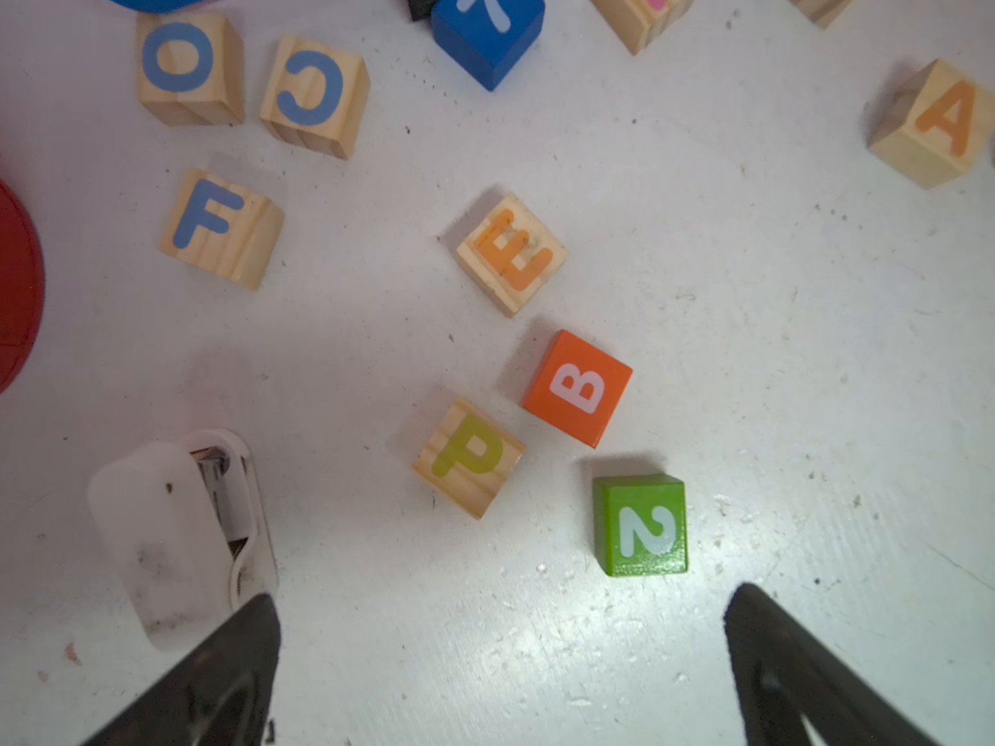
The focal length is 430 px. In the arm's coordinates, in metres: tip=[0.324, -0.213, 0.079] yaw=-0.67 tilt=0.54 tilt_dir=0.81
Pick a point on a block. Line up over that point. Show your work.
Block: pixel (469, 456)
Spot straight below the gripper: (476, 531)
Error right in the image ≈ -0.003 m
Error up in the image ≈ 0.028 m
Image right, in the arm's axes = (cos(yaw), sin(yaw)) = (cos(-0.67), sin(-0.67)) = (0.784, -0.621)
Image up, in the arm's axes = (-sin(yaw), cos(yaw)) = (0.621, 0.784)
Move = error right * image right + error up * image up = -0.003 * (0.784, -0.621) + 0.028 * (0.621, 0.784) = (0.015, 0.024) m
Target = tip + move = (0.324, -0.213) + (0.015, 0.024) = (0.339, -0.189) m
Length of the move = sqrt(0.015^2 + 0.024^2) = 0.028 m
Lined up to begin with (within 0.02 m)? 0.028 >= 0.02, so no
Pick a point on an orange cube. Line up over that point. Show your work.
Orange cube: pixel (581, 381)
Spot straight below the gripper: (476, 531)
Error right in the image ≈ 0.037 m
Error up in the image ≈ 0.052 m
Image right, in the arm's axes = (cos(yaw), sin(yaw)) = (cos(-0.67), sin(-0.67)) = (0.784, -0.621)
Image up, in the arm's axes = (-sin(yaw), cos(yaw)) = (0.621, 0.784)
Move = error right * image right + error up * image up = 0.037 * (0.784, -0.621) + 0.052 * (0.621, 0.784) = (0.061, 0.018) m
Target = tip + move = (0.324, -0.213) + (0.061, 0.018) = (0.385, -0.195) m
Length of the move = sqrt(0.061^2 + 0.018^2) = 0.064 m
Lined up to begin with (within 0.02 m)? 0.064 >= 0.02, so no
